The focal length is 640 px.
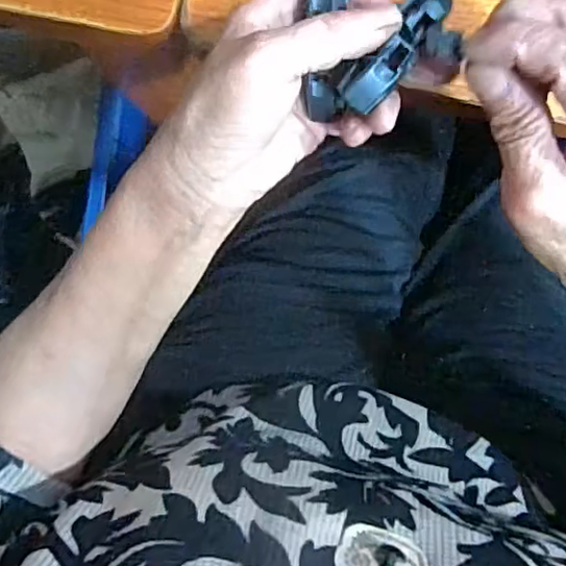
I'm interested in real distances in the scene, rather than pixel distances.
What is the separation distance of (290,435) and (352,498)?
6.5cm

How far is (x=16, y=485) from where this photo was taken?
1.072 ft

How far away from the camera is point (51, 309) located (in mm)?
315

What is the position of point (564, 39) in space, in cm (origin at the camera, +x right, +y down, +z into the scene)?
(9.8, -8.5, 20.5)

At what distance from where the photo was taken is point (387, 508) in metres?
0.290

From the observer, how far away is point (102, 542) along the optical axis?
271 millimetres

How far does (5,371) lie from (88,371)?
0.124 ft

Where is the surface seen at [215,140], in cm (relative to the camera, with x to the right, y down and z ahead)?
(-2.9, -6.3, 27.0)

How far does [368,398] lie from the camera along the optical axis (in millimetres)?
379

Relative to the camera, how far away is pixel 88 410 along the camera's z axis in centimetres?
33.3

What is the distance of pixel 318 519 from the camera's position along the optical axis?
274 millimetres

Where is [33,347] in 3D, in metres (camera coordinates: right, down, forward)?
(-0.117, 0.027, 0.319)

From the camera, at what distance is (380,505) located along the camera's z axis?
0.291 m

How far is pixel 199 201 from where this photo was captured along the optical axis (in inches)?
11.54
